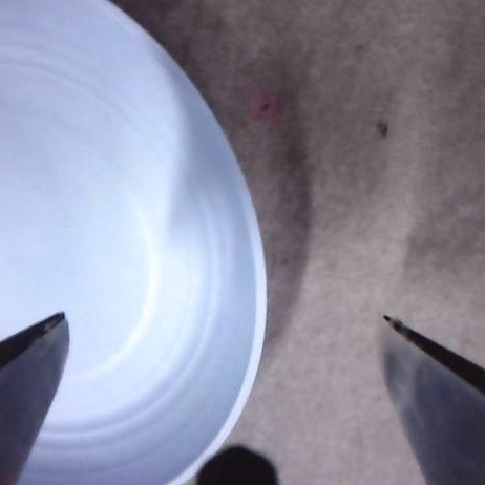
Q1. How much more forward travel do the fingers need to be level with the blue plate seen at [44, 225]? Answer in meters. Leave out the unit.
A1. 0.060

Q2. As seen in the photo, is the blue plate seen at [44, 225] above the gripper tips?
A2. yes

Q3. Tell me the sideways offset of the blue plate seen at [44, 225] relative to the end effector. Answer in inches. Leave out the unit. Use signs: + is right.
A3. -2.9

